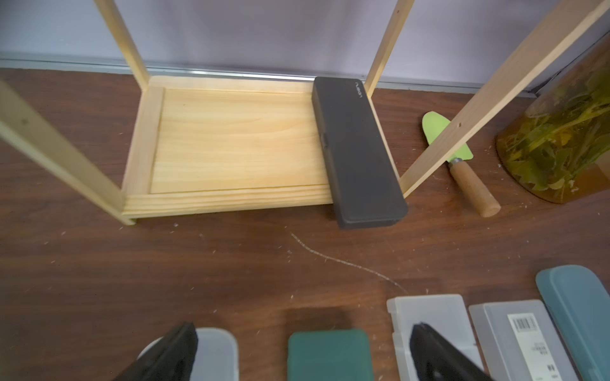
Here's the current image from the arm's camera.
Input: Imagine someone sliding the green trowel over to the teal case at <327, 355>. Right or left, in the image?
Output: left
Input: Measured from the camera, is the teal case at <327, 355> closer or farther than the green trowel?
Output: closer
Input: In the robot's view, is the black case at <369, 203> narrower than 6 cm?
Output: Nope.
Input: If the robot picked up the black case at <369, 203>, which way would it have to carry it in the image to reach the teal case at <327, 355>, down or up?
Output: down
Input: Up or down: where is the green trowel in the image relative to the black case at <369, 203>?
Output: up
